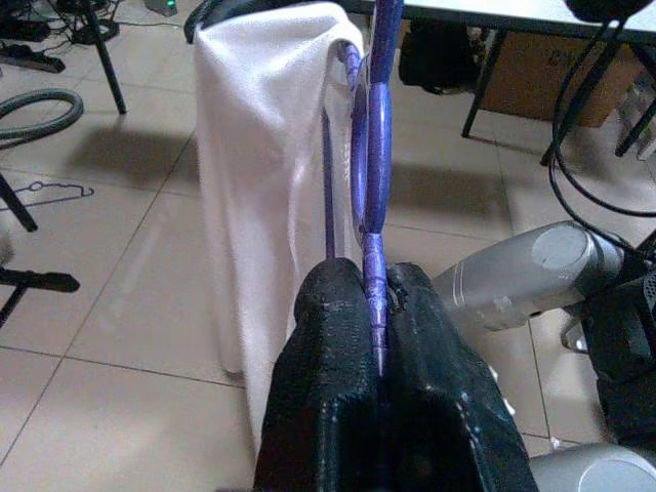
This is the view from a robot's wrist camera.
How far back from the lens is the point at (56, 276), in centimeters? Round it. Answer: about 103 cm
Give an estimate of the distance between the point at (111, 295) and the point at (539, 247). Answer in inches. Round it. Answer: about 39 in
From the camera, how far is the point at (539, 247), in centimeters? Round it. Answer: about 42 cm
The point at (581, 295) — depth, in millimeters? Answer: about 397 mm
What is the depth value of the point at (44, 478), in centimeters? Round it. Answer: about 80 cm
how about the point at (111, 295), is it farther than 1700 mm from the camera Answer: no
